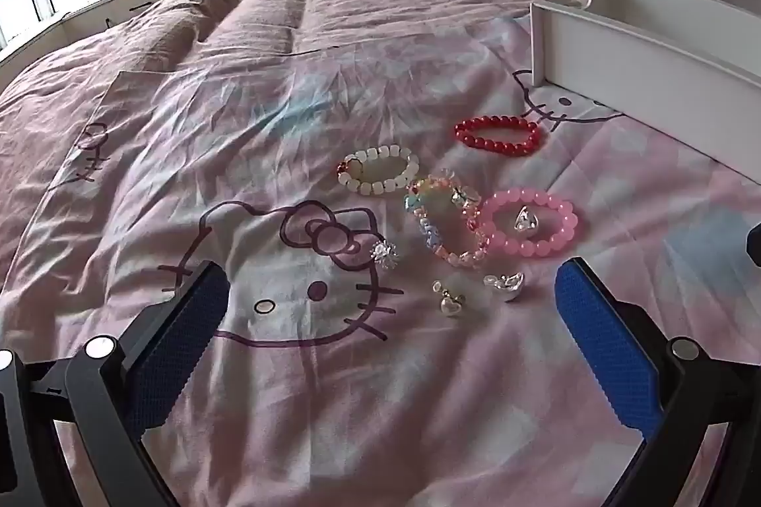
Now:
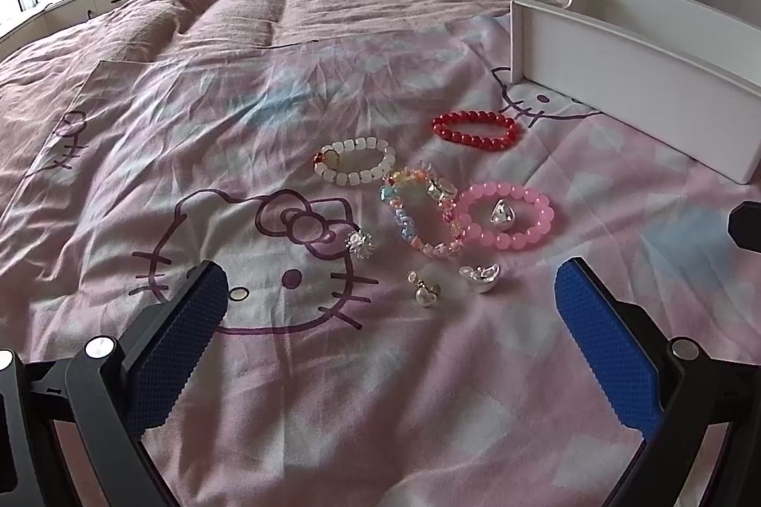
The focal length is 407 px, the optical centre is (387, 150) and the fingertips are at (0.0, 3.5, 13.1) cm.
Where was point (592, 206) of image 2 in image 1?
[615, 211]
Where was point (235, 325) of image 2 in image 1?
[261, 338]
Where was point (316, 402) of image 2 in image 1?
[342, 413]
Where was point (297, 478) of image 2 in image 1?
[323, 489]
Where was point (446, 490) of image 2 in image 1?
[468, 497]
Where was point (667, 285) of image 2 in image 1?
[690, 291]
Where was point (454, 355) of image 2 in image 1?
[478, 365]
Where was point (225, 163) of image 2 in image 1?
[248, 174]
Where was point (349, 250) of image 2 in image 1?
[374, 261]
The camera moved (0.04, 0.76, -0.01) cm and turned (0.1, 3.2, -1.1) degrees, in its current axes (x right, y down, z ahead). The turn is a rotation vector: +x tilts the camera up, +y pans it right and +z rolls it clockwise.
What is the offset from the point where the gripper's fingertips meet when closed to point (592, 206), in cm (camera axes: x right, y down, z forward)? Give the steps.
Match in image 1: (615, 211)
Lens distortion: too large to triangulate
Depth ≈ 29.3 cm
Right of the camera ≈ 16.4 cm
Down from the camera ≈ 4.4 cm
Offset = (right, down, depth) − fingertips = (16.4, 4.4, 29.3) − (0.0, 3.5, 13.1) = (16.4, 0.9, 16.2) cm
Between the fingers? no
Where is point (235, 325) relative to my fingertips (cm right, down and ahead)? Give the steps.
Match in image 1: (261, 338)
Lens distortion: large, but it mostly cancels out here
Without the rotation = (261, 338) rotated by (-0.1, -3.2, 1.1) degrees = (232, 340)
Parallax in y = 340 − 325 = 15 px
Pixels from centre = 340 − 150 = 190 px
Depth = (focal length × move down − pixels from centre × move ahead) / parallax = (407 × 0.76 − 190 × (-0.01)) / 15 = (309.32 − (-1.9)) / 15 = 311.22 / 15 = 20.7 cm
Right of the camera ≈ -8.7 cm
Down from the camera ≈ 10.1 cm
Offset = (right, down, depth) − fingertips = (-8.7, 10.1, 20.7) − (0.0, 3.5, 13.1) = (-8.7, 6.6, 7.6) cm
Between the fingers? no
